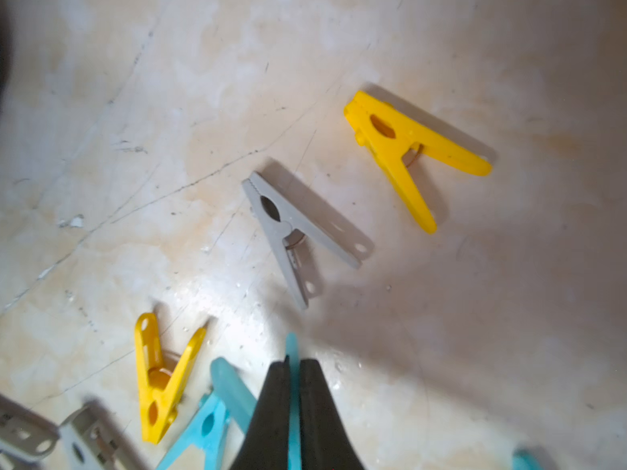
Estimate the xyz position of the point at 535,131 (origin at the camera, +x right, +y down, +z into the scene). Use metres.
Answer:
(0.083, -0.037, 0.109)

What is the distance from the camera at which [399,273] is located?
0.386 ft

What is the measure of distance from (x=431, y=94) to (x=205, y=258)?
0.115m

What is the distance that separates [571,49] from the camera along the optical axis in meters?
0.105

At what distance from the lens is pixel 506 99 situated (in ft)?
0.354

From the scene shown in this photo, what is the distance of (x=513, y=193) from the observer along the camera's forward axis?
11.2 centimetres

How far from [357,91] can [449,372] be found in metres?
0.116

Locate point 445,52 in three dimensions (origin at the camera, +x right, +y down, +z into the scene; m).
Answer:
(0.050, -0.065, 0.107)

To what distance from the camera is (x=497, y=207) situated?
0.113 meters

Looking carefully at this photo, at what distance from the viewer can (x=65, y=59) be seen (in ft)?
0.371

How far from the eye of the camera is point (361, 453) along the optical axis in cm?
12.8

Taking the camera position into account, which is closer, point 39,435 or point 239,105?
point 239,105

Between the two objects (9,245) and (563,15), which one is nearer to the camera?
(563,15)

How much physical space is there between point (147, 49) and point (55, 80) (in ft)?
0.159

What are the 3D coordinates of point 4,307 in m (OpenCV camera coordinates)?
(-0.164, 0.036, 0.129)

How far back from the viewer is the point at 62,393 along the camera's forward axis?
13.3 cm

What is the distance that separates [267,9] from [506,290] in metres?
0.144

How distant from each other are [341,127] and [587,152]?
91 millimetres

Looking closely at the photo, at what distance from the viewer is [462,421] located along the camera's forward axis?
124 mm

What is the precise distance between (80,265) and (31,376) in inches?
2.68
